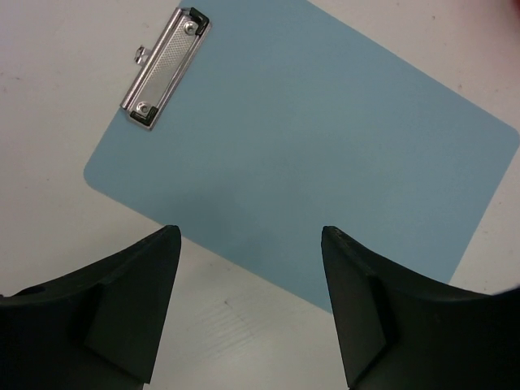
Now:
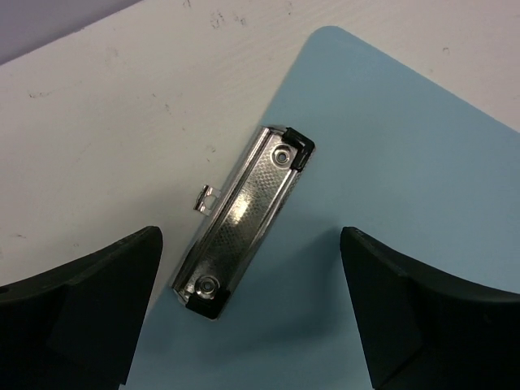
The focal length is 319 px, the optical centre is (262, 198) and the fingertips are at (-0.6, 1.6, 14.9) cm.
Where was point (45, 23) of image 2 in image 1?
out of view
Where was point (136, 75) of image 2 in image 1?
out of view
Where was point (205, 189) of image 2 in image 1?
[141, 49]
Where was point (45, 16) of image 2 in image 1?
out of view
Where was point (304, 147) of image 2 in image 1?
[202, 21]
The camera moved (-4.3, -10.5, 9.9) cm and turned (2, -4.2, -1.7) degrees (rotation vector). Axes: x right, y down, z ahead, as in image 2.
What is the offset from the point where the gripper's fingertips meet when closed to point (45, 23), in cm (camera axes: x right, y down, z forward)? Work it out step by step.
Same point in image 1: out of view, so can't triangulate
Estimated depth ≈ 14.7 cm
Right of the camera ≈ -10.2 cm
Down from the camera ≈ -8.2 cm
Offset = (right, down, depth) - fingertips = (-10.2, -8.2, 14.7) - (-0.6, 1.6, 14.9) = (-9.6, -9.8, -0.2) cm
Between the fingers? no
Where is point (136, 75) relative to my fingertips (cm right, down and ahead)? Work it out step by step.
Same point in image 1: out of view, so can't triangulate
Estimated depth ≈ 15.5 cm
Right of the camera = (x - centre x) × depth / focal length = (136 - 262) × 15.5 / 319 = -6.1 cm
Down from the camera = (y - centre y) × depth / focal length = (75 - 198) × 15.5 / 319 = -6.0 cm
Offset = (right, down, depth) - fingertips = (-6.1, -6.0, 15.5) - (-0.6, 1.6, 14.9) = (-5.5, -7.6, 0.6) cm
Between the fingers? no
